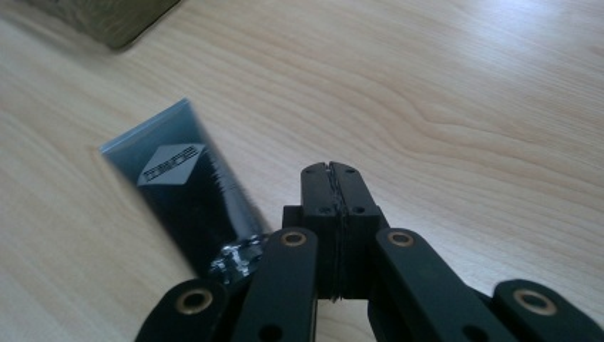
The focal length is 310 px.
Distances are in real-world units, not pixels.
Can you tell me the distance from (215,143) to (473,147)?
0.507ft

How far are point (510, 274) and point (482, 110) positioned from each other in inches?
3.85

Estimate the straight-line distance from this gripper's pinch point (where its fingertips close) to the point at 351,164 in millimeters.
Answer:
72

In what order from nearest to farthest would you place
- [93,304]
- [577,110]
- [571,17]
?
[93,304]
[577,110]
[571,17]

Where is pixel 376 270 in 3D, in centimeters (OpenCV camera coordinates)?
(1.7, 2.3, 7.1)

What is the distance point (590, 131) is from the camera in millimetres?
180

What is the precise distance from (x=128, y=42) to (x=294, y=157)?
0.543 ft

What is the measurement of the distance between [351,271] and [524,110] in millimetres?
180

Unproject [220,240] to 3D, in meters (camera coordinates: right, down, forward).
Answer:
(-0.042, 0.036, 0.160)

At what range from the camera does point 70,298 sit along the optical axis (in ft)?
0.515

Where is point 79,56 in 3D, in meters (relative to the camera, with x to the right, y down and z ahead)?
(-0.171, -0.088, 0.236)

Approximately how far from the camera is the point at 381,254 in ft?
0.221

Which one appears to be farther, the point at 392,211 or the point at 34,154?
the point at 34,154

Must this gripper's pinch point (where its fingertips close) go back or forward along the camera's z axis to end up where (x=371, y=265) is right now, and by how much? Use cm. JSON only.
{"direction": "back", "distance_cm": 3.8}

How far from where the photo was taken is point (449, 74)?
0.672 ft

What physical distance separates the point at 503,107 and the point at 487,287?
11.1 centimetres

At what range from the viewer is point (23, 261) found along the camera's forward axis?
167mm

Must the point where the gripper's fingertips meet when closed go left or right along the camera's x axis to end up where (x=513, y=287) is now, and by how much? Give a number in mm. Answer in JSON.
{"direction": "right", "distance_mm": 30}

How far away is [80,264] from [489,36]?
11.62 inches

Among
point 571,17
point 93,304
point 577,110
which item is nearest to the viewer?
point 93,304

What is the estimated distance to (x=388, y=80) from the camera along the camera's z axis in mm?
206

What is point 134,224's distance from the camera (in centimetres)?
17.3

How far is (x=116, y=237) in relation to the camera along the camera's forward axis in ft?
0.558

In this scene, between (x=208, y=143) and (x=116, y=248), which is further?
(x=208, y=143)

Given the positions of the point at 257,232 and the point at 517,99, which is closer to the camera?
the point at 257,232

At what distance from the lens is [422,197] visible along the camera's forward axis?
16.9 cm

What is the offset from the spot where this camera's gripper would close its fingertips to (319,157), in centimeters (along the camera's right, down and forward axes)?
(0.2, -1.4, 7.2)
